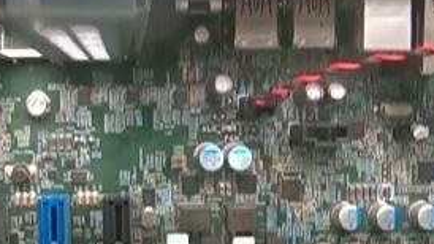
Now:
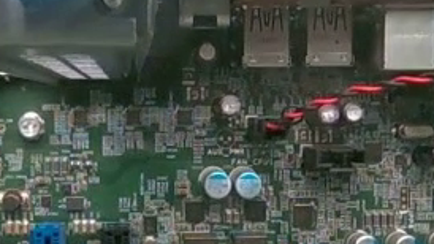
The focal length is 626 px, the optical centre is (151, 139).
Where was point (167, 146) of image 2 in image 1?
[164, 123]
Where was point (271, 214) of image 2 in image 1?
[261, 187]
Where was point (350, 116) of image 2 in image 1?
[334, 94]
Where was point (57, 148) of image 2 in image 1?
[62, 125]
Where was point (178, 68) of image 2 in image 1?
[174, 51]
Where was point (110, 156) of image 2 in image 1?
[111, 132]
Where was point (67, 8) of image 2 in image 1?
out of view
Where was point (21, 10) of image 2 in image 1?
out of view
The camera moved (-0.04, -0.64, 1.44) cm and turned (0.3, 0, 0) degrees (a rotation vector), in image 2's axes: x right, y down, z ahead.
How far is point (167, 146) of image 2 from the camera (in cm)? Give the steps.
In image 1: (164, 123)
Lens distortion: small
Without the rotation = (164, 123) rotated by (-0.3, 0, 0) degrees = (164, 126)
Shift in y = 126 - 146 = -20 px
Pixels from centre = 126 - 139 = -13 px
Depth = (focal length * move down - pixels from centre * move ahead) / shift = (626 * (-0.64) - (-13) * 1.44) / (-20) = (-400.64 - (-18.72)) / (-20) = -381.92 / (-20) = 19.1 cm
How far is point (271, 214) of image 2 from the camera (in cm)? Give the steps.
In image 1: (261, 187)
Lens distortion: small
Without the rotation = (261, 187) rotated by (-0.3, 0, 0) degrees = (261, 190)
Shift in y = 190 - 214 = -24 px
Pixels from centre = 190 - 139 = 51 px
Depth = (focal length * move down - pixels from centre * move ahead) / shift = (626 * (-0.64) - 51 * 1.44) / (-24) = (-400.64 - 73.44) / (-24) = -474.08 / (-24) = 19.8 cm
